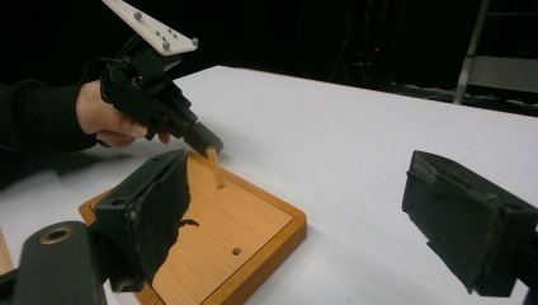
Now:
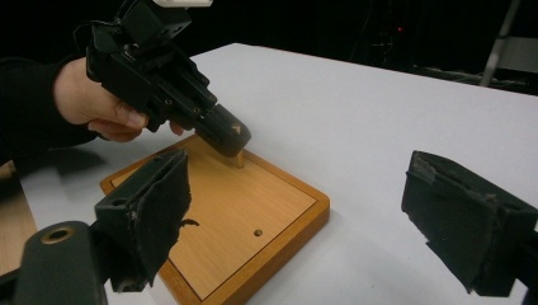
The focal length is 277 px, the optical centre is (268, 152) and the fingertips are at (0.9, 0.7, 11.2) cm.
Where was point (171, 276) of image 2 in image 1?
[149, 299]
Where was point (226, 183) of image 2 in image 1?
[205, 203]
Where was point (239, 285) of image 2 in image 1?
[217, 304]
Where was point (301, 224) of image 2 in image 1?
[278, 241]
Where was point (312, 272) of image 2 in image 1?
[291, 289]
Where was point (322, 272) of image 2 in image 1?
[301, 289]
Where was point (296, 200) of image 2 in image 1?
[274, 217]
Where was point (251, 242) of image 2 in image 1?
[230, 260]
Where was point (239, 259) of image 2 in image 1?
[217, 278]
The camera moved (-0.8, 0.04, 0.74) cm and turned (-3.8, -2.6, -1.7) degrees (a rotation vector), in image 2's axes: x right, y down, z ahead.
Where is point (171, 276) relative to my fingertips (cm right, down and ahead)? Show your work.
Same point in image 1: (149, 299)
Lens distortion: small
With the camera's turn undone = (149, 299) rotated by (3.8, 2.6, 1.7) degrees = (163, 271)
Shift in x = 163 - 171 = -8 px, too small to triangulate
Depth by eye ~ 16.5 cm
Right of the camera = (x - centre x) * depth / focal length = (171 - 268) * 16.5 / 277 = -5.8 cm
Down from the camera = (y - centre y) * depth / focal length = (276 - 152) * 16.5 / 277 = 7.4 cm
Offset = (right, down, depth) - fingertips = (-5.8, 7.4, 16.5) - (0.9, 0.7, 11.2) = (-6.7, 6.7, 5.3) cm
Between the fingers? no
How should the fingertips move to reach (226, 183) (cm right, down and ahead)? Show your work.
Same point in image 1: (205, 203)
Lens distortion: small
With the camera's turn undone = (205, 203) rotated by (3.8, 2.6, 1.7) degrees = (217, 182)
Shift in x = 217 - 226 = -9 px, too small to triangulate
Depth by eye ~ 23.1 cm
Right of the camera = (x - centre x) * depth / focal length = (226 - 268) * 23.1 / 277 = -3.5 cm
Down from the camera = (y - centre y) * depth / focal length = (183 - 152) * 23.1 / 277 = 2.6 cm
Offset = (right, down, depth) - fingertips = (-3.5, 2.6, 23.1) - (0.9, 0.7, 11.2) = (-4.4, 1.9, 11.9) cm
Between the fingers? no
